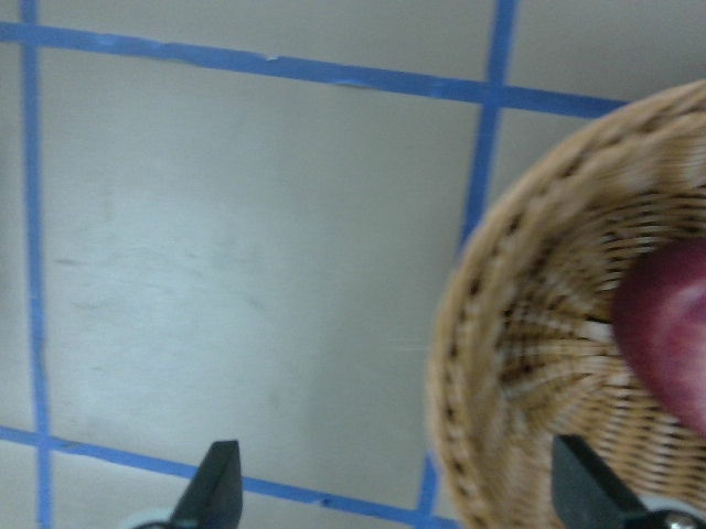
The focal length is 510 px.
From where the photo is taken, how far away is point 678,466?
0.260 m

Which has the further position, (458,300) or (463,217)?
(463,217)

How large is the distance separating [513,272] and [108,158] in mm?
216

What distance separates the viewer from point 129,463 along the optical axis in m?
0.313

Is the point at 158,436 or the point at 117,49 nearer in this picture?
the point at 117,49

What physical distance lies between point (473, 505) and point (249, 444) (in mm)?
139

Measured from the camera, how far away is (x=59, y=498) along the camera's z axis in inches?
12.83

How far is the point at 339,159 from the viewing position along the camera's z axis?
0.257 metres

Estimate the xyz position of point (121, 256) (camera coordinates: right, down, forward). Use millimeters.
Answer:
(-129, -5, 283)

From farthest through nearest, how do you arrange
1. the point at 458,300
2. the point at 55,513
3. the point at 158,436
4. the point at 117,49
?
1. the point at 55,513
2. the point at 158,436
3. the point at 117,49
4. the point at 458,300

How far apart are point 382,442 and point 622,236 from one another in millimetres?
165

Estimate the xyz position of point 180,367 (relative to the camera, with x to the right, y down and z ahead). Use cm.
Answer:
(-10.0, 5.9, 29.4)

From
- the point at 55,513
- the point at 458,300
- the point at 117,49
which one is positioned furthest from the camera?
the point at 55,513

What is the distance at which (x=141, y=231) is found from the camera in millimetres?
278

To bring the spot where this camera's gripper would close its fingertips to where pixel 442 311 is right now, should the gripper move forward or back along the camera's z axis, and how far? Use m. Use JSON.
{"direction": "forward", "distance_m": 0.043}

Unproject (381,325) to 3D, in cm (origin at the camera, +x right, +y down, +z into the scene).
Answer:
(1.4, 3.3, 27.3)

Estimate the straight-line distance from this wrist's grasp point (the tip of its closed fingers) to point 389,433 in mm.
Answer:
132

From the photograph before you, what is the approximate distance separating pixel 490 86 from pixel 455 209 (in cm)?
6.0

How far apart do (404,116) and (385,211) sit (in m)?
0.047

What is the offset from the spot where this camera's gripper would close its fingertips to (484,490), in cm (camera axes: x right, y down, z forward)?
(4.4, 4.0, 6.0)

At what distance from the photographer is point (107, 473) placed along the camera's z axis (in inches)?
12.46

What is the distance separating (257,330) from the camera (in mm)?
283

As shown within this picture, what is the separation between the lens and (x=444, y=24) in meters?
0.238

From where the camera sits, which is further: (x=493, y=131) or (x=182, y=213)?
(x=182, y=213)

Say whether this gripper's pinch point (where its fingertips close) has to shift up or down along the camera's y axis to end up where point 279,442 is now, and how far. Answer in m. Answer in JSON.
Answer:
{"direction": "down", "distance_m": 0.045}

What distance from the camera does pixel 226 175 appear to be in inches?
10.46

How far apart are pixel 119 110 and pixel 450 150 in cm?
17.1
